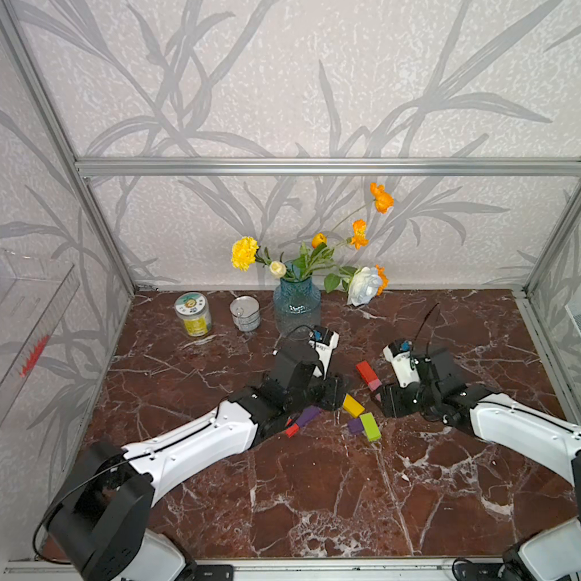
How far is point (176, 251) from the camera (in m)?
1.173
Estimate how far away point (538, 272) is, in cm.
121.6
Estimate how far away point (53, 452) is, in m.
0.917
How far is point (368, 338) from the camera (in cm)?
112.0
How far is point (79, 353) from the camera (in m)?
1.018
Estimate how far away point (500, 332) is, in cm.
113.9
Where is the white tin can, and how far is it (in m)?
(244, 308), 1.107 m
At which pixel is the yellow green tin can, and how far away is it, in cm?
(194, 308), 107.0 cm
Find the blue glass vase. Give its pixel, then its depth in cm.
(298, 303), 103.7 cm
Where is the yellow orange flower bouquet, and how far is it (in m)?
(363, 284), 0.851 m
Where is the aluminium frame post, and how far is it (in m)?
(104, 232), 1.080 m
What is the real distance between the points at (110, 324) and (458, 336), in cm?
96.2
